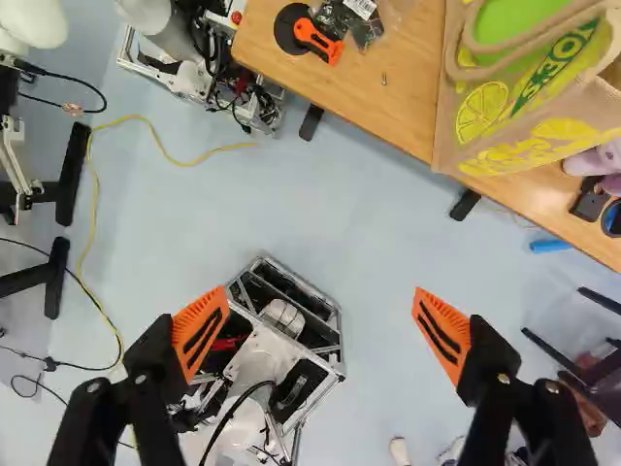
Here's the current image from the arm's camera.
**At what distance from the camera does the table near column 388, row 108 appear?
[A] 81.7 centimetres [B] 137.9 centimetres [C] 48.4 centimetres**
C

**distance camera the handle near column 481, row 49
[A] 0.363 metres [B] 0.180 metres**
A

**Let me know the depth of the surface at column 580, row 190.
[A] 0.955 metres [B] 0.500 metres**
B

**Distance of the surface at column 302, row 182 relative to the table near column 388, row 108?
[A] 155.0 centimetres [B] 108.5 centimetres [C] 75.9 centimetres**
C

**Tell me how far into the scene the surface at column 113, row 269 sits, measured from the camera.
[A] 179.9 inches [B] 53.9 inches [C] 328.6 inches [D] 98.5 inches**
B

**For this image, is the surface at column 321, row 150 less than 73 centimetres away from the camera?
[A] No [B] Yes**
A

